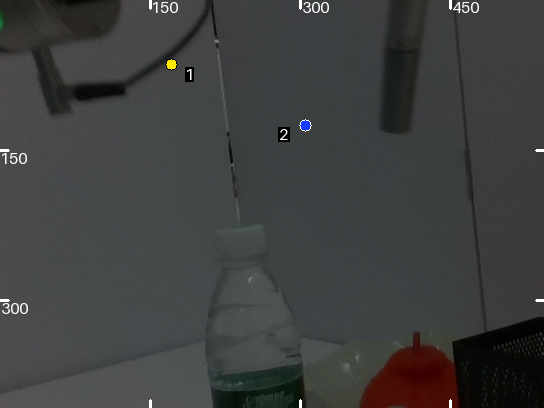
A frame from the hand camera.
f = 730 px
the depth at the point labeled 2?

Somewhere near 847 millimetres.

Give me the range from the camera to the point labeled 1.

About 940 millimetres from the camera.

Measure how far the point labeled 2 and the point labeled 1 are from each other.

The distance is about 207 millimetres.

